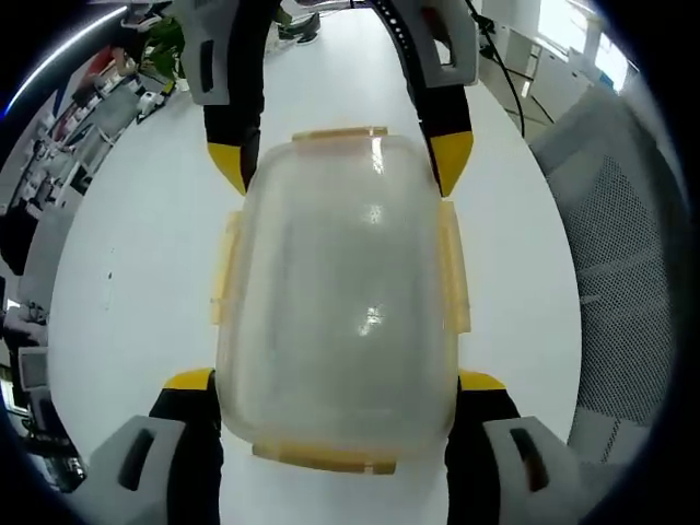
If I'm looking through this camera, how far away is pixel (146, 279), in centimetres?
Pixel (146, 279) sits about 20.1 cm away.

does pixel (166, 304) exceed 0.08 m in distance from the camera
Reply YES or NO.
YES

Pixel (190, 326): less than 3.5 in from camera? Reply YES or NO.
NO

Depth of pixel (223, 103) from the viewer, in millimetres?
The depth is 76 mm.

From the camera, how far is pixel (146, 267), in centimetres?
Close to 20.7 cm.

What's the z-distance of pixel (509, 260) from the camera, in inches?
Close to 6.3 in.

